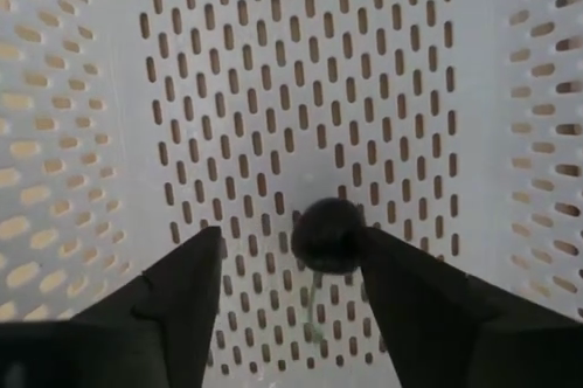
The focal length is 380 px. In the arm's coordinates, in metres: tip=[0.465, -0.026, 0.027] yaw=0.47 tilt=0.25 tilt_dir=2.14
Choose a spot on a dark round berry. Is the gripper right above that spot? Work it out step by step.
Dark round berry: at (327, 235)
Spot straight below the gripper: (293, 239)
Gap right in the image ~ 0.010 m
Gap up in the image ~ 0.003 m
Image right, in the arm's axes = (cos(yaw), sin(yaw)) = (cos(0.47), sin(0.47)) = (0.892, 0.453)
Image up, in the arm's axes = (-sin(yaw), cos(yaw)) = (-0.453, 0.892)
Move = gap right * image right + gap up * image up = 0.010 * (0.892, 0.453) + 0.003 * (-0.453, 0.892) = (0.008, 0.007) m
Goal = tip + move = (0.465, -0.026) + (0.008, 0.007) = (0.473, -0.019) m
Length of the move = sqrt(0.008**2 + 0.007**2) = 0.011 m
Lined up (within 0.02 m)? 0.011 < 0.02, so yes
